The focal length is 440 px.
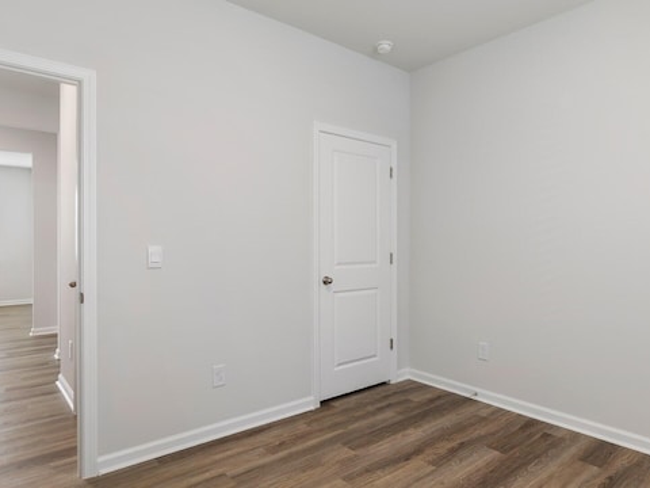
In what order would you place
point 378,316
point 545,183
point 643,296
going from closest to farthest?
1. point 643,296
2. point 545,183
3. point 378,316

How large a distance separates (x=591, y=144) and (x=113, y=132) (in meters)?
2.87

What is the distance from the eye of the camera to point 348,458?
8.24 feet

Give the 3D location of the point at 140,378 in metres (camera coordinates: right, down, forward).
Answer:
(-1.04, 0.76, 2.60)

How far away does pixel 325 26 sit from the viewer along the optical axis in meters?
3.17

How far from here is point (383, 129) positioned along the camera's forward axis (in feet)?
12.4

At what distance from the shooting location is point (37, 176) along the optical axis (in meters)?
6.28

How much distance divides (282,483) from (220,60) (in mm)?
2504

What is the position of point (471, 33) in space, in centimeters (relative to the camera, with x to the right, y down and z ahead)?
(109, -155, 315)

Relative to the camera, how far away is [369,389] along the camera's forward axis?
3.68m

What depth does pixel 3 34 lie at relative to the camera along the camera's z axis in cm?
225

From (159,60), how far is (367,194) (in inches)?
70.7

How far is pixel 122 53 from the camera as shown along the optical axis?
2.54 m

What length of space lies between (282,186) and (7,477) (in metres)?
2.23

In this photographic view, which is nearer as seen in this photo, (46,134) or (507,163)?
(507,163)

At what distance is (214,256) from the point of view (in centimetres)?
286

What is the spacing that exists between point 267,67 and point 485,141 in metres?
1.72

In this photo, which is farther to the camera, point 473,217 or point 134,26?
point 473,217

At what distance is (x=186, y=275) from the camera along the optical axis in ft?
9.04

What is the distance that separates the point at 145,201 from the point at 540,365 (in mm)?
2788

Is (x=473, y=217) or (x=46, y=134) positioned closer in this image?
(x=473, y=217)

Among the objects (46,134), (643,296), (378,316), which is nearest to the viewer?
(643,296)

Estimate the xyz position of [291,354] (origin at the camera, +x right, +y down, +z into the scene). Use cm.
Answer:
(-23, 80, 321)
